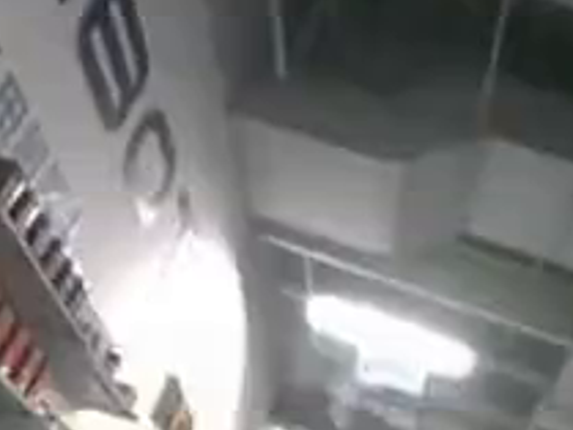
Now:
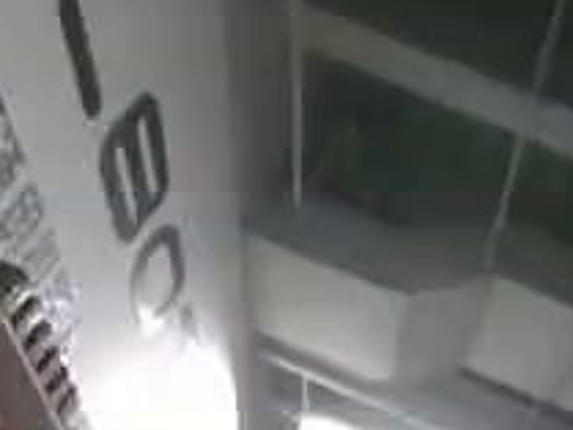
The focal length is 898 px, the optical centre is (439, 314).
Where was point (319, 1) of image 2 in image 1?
out of view
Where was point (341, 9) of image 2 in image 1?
out of view
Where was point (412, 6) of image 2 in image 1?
out of view
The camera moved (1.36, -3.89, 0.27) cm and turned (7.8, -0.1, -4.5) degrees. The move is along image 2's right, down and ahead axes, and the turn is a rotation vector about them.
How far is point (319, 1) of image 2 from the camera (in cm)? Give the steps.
Match in image 1: out of view, so can't triangulate
Depth ≈ 266.7 cm
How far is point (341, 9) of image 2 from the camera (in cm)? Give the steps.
Match in image 1: out of view, so can't triangulate
Depth ≈ 265.3 cm
